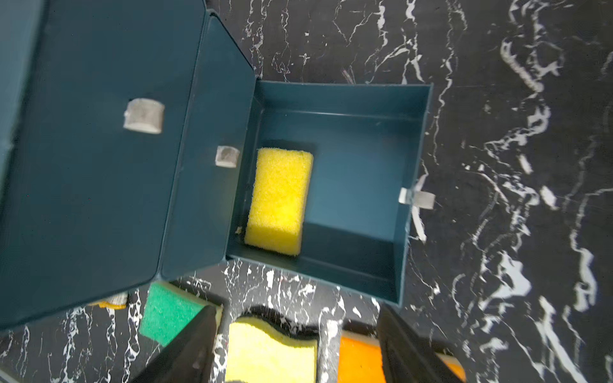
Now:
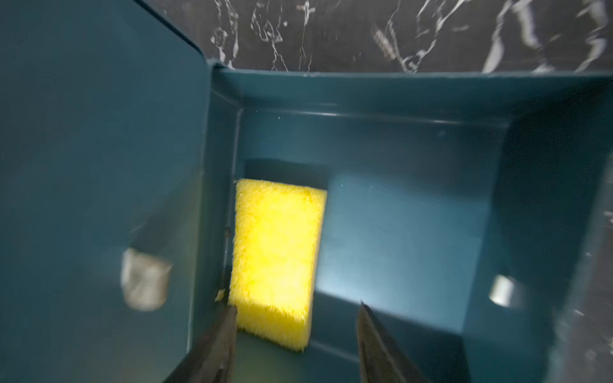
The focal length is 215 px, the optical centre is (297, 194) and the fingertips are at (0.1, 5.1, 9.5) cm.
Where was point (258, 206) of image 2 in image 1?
[270, 163]
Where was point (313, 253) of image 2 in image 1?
[304, 191]
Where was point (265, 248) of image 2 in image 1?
[273, 189]
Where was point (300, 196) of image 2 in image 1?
[297, 156]
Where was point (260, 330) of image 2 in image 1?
[267, 245]
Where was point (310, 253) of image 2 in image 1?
[302, 190]
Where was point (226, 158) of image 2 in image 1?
[251, 137]
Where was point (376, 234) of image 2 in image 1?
[343, 183]
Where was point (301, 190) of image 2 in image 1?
[298, 152]
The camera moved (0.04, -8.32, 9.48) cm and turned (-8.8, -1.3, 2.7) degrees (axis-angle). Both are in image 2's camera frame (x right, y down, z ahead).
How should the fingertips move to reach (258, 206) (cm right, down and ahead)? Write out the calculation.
Same point in image 1: (270, 163)
Lens distortion: small
Without the rotation = (270, 163) rotated by (8.8, 1.3, -2.7) degrees = (272, 130)
Parallax in y = 130 - 206 = -76 px
Pixels from centre = 130 - 194 = -64 px
Depth = (focal length × move down - pixels from centre × move ahead) / parallax = (215 × (-8.32) - (-64) × 9.48) / (-76) = (-1788.8 - (-606.72)) / (-76) = -1182.08 / (-76) = 15.6 cm
Right of the camera = (x - centre x) × depth / focal length = (258 - 297) × 15.6 / 215 = -2.8 cm
Down from the camera = (y - centre y) × depth / focal length = (206 - 194) × 15.6 / 215 = 0.9 cm
From the fingertips = (right, down, depth) - fingertips = (-2.8, 0.9, 15.6) - (0.1, 5.1, 9.5) = (-2.9, -4.2, 6.1) cm
If I closed now, would that point be between the fingertips? no
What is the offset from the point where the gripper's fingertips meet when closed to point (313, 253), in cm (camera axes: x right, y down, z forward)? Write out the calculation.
Same point in image 1: (304, 191)
Lens distortion: small
Without the rotation = (304, 191) rotated by (8.8, 1.3, -2.7) degrees = (308, 157)
Parallax in y = 157 - 253 = -96 px
Pixels from centre = 157 - 194 = -37 px
Depth = (focal length × move down - pixels from centre × move ahead) / parallax = (215 × (-8.32) - (-37) × 9.48) / (-96) = (-1788.8 - (-350.76)) / (-96) = -1438.04 / (-96) = 15.0 cm
Right of the camera ≈ 1.1 cm
Down from the camera ≈ 3.9 cm
From the fingertips = (right, down, depth) - fingertips = (1.1, 3.9, 15.0) - (0.1, 5.1, 9.5) = (1.0, -1.2, 5.5) cm
If I closed now, would that point be between the fingertips? no
